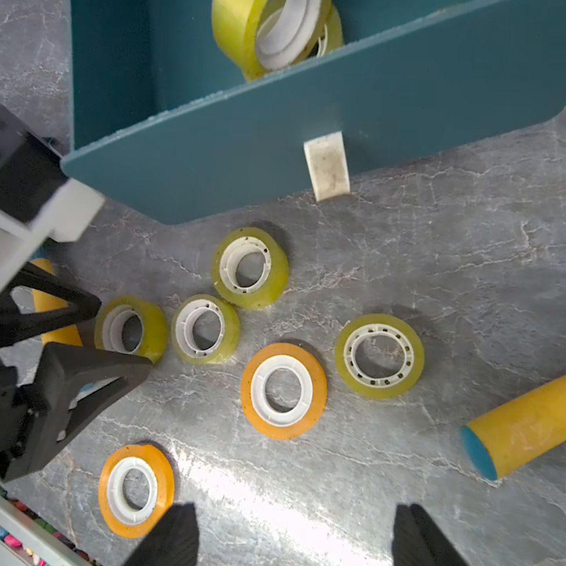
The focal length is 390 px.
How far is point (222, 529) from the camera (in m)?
0.241
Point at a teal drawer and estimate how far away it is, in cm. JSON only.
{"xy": [464, 60], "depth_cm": 11.7}
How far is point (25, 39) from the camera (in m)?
0.373
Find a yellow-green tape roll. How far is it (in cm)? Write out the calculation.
Pixel: (247, 241)
Endpoints: (216, 251), (285, 286)
Size in the image = √((285 − 216)² + (286 − 251)²) = 77 px
Real size ≈ 5.0 cm
Depth = focal length × real size / size in the image = 390 × 5.0 / 77 = 25.3 cm
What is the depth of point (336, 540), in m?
0.222
